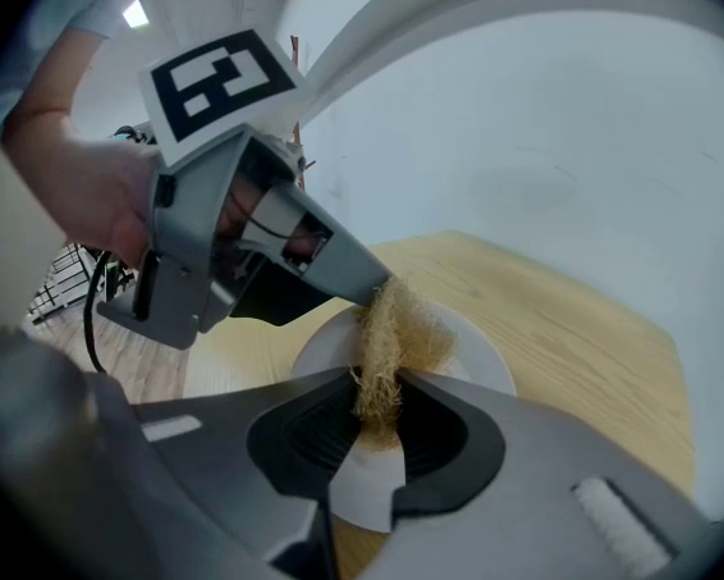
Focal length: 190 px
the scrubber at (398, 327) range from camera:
4.5 in
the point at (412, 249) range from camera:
14.9 in
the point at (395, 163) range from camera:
23.2 in
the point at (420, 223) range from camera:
23.3 in
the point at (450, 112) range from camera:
13.6 in
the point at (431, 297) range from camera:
9.7 in
